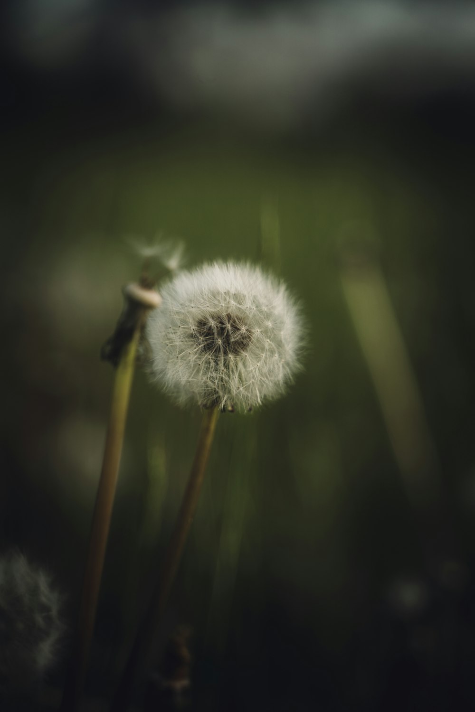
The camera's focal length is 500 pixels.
Query: the dandelion seed at pixel (225, 337) broader than 25 mm
(A) Yes
(B) No
Result: (A) Yes
Query: Measure the dark brown center of seed head for me, longest side. In mm, please.
Result: 17 mm
Query: Estimate how far the dandelion seed at pixel (225, 337) lies from the dark brown center of seed head at pixel (223, 334) in the physical scene. In mm, please.
Result: 1 mm
